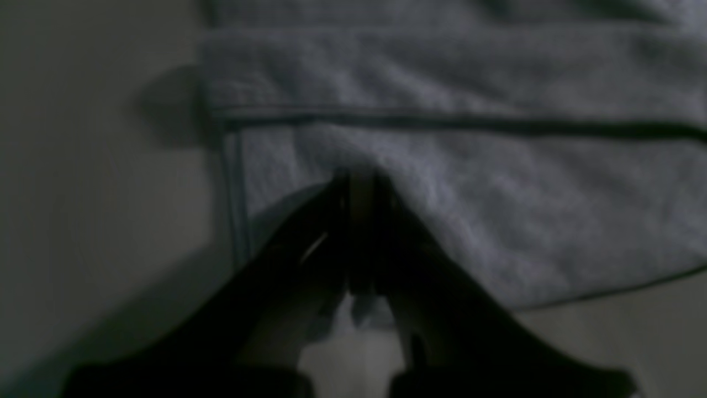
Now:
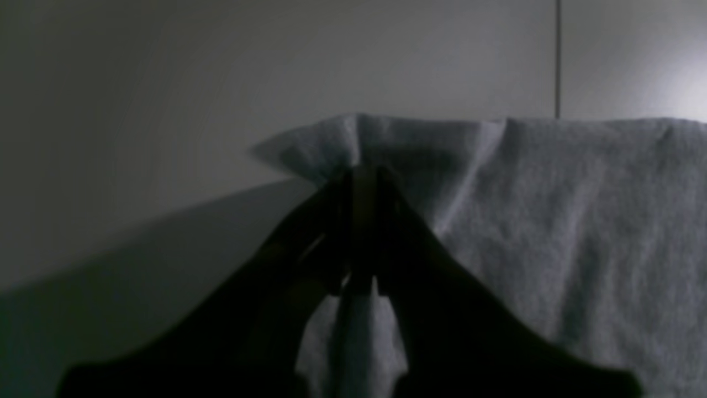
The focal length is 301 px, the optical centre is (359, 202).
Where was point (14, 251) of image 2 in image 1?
out of view
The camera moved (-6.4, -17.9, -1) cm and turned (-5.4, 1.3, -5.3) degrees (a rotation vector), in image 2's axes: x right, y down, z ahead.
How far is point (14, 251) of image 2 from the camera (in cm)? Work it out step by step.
Match in image 1: out of view, so can't triangulate
Depth by eye ≈ 12.4 cm
